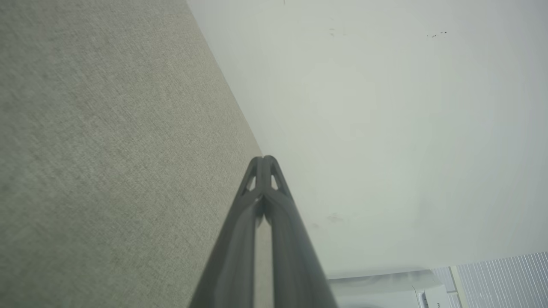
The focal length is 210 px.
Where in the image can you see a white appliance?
(394,291)

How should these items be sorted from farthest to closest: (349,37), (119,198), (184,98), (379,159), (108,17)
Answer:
1. (379,159)
2. (349,37)
3. (184,98)
4. (108,17)
5. (119,198)

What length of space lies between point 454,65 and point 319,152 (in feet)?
1.454

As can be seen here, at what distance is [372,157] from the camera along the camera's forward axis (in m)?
0.723

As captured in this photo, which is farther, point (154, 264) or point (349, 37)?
point (349, 37)

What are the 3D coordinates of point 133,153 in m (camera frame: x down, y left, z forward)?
(0.005, 0.118, 0.174)

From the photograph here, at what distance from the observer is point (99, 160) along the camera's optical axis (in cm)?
14.8

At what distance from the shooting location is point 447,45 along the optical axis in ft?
1.697

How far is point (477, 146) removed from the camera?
0.659 meters

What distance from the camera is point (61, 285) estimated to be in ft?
0.375

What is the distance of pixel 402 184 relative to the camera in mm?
771

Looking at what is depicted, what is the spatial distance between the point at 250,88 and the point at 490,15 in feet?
2.075

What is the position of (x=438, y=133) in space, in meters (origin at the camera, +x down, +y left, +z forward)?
(-0.044, -0.519, 0.649)

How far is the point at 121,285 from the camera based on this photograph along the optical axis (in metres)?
0.144

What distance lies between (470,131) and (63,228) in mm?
908

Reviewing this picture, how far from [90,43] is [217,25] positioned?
0.457 m

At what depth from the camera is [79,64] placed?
0.488 ft

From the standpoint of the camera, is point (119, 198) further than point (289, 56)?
No
